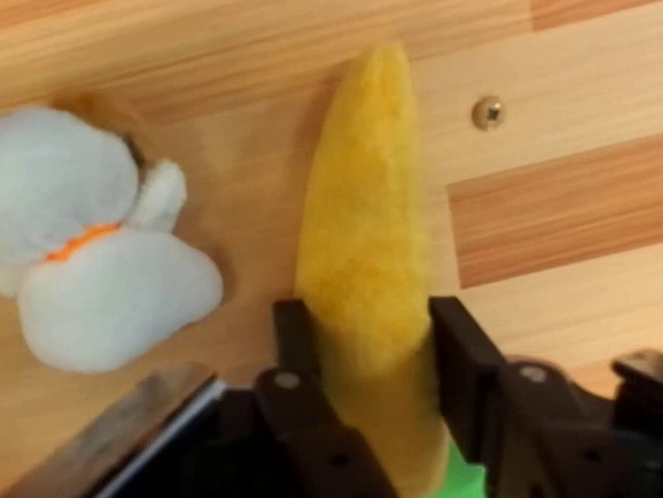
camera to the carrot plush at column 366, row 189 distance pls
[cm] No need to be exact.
Depth: 16 centimetres.

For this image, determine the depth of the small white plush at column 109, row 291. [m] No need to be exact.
That's 0.15 metres.

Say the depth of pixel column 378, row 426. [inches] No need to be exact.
6 inches, roughly.

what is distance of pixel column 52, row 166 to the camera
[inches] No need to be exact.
6 inches.

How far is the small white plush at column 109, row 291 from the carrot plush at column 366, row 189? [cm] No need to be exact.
Looks like 6 centimetres.

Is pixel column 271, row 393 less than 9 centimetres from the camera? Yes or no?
no

